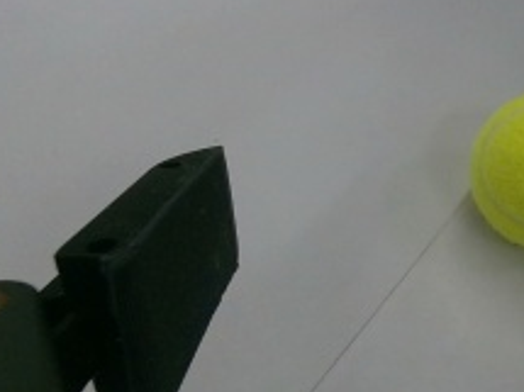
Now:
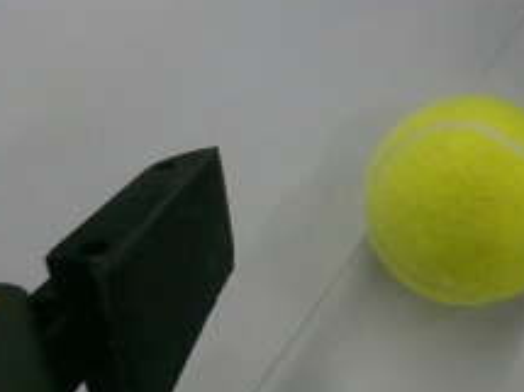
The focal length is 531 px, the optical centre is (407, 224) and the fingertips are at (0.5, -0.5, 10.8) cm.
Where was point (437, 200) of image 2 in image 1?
out of view
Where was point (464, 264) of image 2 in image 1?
out of view
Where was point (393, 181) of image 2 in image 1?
[501, 144]
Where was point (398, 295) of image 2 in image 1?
[489, 245]
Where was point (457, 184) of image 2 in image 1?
out of view
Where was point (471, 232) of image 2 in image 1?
out of view
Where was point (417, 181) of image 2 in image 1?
[520, 143]
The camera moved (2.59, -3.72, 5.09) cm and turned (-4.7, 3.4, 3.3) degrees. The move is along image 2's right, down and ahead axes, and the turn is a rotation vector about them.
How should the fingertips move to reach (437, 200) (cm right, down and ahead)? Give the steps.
Match in image 1: out of view, so can't triangulate
Estimated depth ~ 14.4 cm
Right of the camera = (x - centre x) * depth / focal length = (437 - 407) * 14.4 / 531 = 0.8 cm
Down from the camera = (y - centre y) * depth / focal length = (200 - 224) * 14.4 / 531 = -0.7 cm
Offset = (right, down, depth) - fingertips = (0.8, -0.7, 14.4) - (0.5, -0.5, 10.8) = (0.3, -0.2, 3.6) cm
Between the fingers? no
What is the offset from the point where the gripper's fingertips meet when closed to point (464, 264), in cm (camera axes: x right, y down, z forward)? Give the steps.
Match in image 1: out of view, so can't triangulate
Estimated depth ~ 14.8 cm
Right of the camera = (x - centre x) * depth / focal length = (464 - 407) * 14.8 / 531 = 1.6 cm
Down from the camera = (y - centre y) * depth / focal length = (264 - 224) * 14.8 / 531 = 1.1 cm
Offset = (right, down, depth) - fingertips = (1.6, 1.1, 14.8) - (0.5, -0.5, 10.8) = (1.1, 1.6, 4.0) cm
Between the fingers? no
